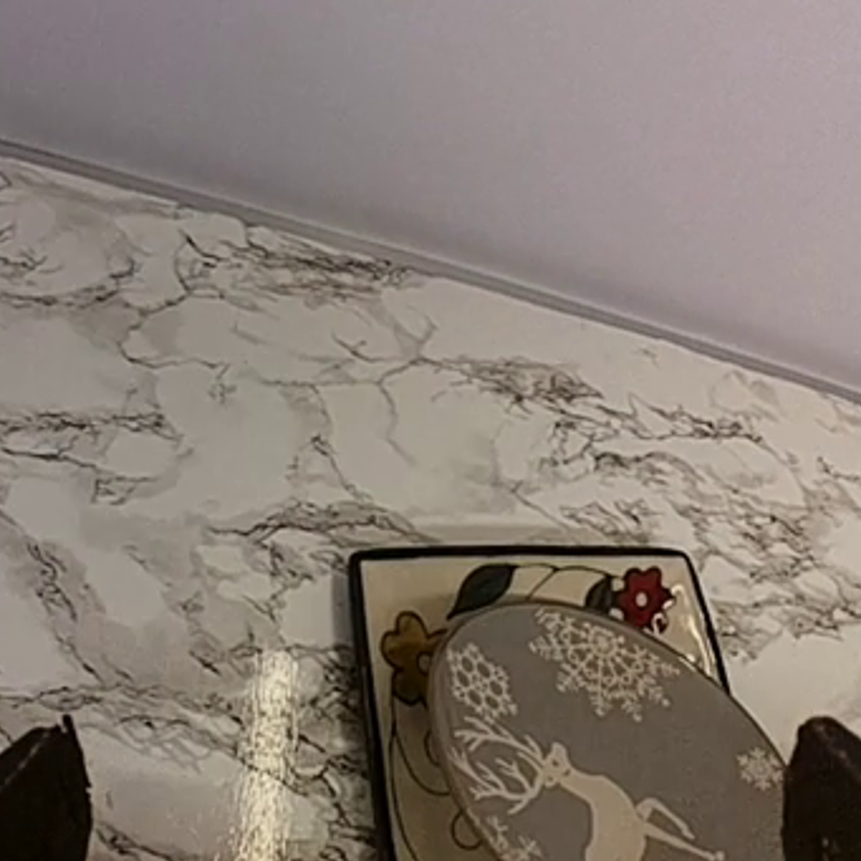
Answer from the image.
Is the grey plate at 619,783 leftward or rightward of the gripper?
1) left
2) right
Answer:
2) right
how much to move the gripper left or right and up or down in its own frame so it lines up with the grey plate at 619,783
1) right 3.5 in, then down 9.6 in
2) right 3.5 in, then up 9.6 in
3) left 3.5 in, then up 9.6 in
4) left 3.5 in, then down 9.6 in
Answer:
1) right 3.5 in, then down 9.6 in
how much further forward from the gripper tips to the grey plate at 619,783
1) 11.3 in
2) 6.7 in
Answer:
2) 6.7 in
